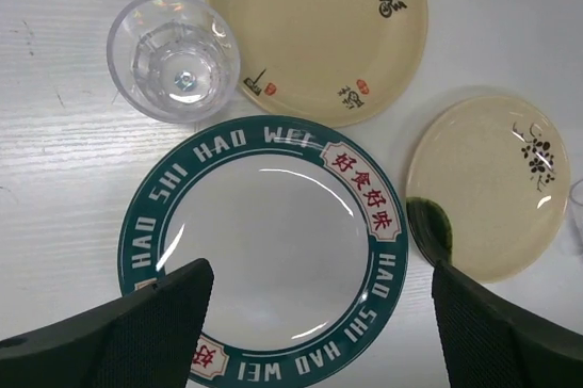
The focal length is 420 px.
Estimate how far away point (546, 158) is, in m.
0.357
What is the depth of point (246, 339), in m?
0.318
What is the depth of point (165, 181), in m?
0.272
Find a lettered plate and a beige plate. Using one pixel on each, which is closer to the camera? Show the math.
Lettered plate: at (292, 214), depth ≈ 31.0 cm
Beige plate: at (489, 170), depth ≈ 34.9 cm
Comparison: 31.0 < 34.9
Closer: lettered plate
